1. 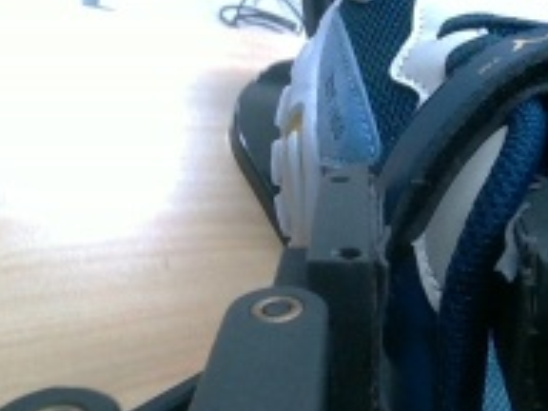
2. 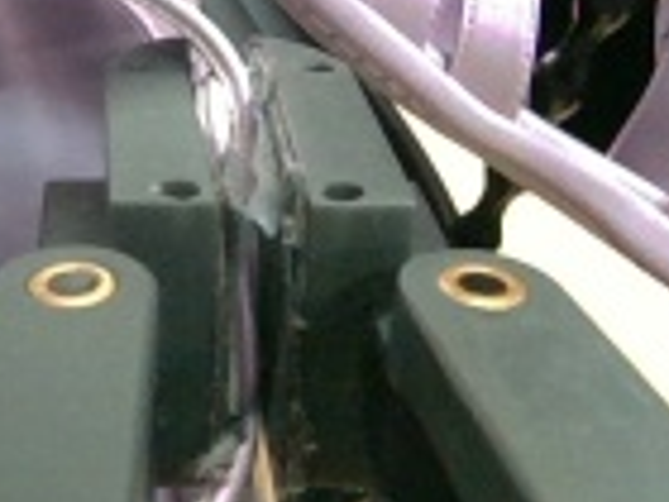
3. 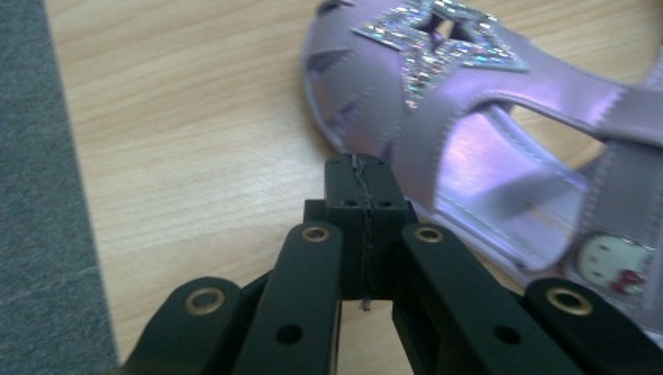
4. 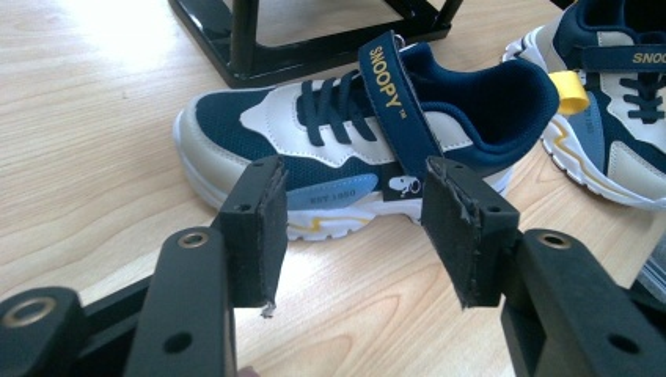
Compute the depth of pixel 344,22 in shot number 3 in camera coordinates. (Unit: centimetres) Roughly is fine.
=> It's 13 cm away.
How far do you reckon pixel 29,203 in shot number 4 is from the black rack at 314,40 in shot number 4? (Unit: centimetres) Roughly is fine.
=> It's about 23 cm.
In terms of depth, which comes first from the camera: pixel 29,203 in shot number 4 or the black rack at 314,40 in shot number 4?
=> Pixel 29,203 in shot number 4 is closer.
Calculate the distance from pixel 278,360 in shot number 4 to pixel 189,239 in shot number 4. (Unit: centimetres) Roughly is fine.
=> approx 12 cm
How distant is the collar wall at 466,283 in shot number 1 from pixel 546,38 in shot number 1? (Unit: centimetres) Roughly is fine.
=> About 4 cm, straight-line.
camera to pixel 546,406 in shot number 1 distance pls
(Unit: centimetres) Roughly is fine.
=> Its depth is about 8 cm.
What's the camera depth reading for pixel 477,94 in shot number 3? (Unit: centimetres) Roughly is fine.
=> It's roughly 11 cm from the lens.
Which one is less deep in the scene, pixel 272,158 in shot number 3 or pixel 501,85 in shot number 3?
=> Pixel 501,85 in shot number 3 is the nearer one.
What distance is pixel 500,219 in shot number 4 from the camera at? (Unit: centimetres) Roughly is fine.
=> Roughly 8 cm from the viewpoint.
